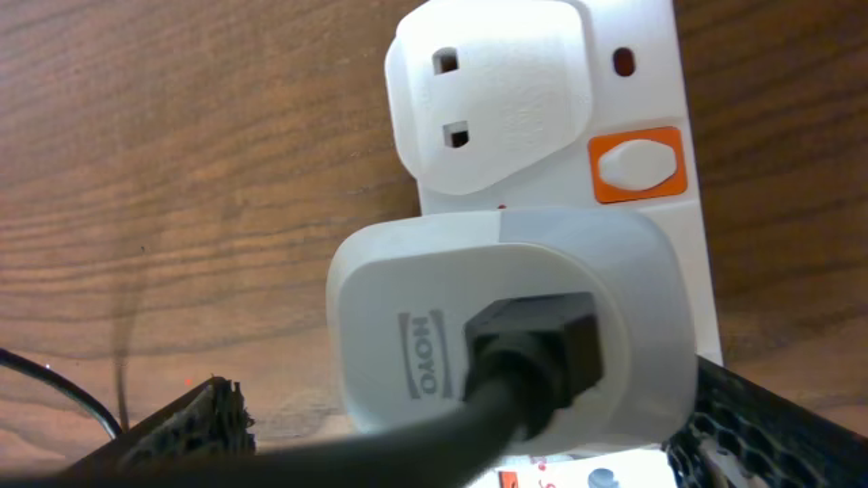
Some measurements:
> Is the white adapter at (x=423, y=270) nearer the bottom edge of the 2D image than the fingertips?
No.
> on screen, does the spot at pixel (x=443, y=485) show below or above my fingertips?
Below.
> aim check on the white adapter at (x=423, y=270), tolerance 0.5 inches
No.
